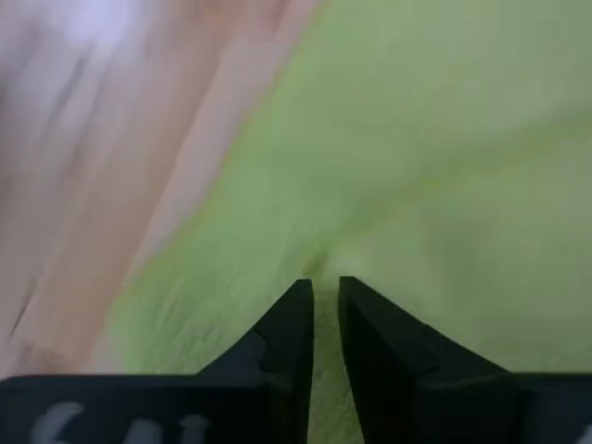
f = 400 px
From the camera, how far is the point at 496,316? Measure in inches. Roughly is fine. 4
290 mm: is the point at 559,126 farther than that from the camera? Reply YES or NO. NO.
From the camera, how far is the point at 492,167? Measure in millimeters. 119
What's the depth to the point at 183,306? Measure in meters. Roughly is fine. 0.13
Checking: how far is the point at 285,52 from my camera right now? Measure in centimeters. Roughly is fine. 16
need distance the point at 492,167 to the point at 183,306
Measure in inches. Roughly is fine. 4
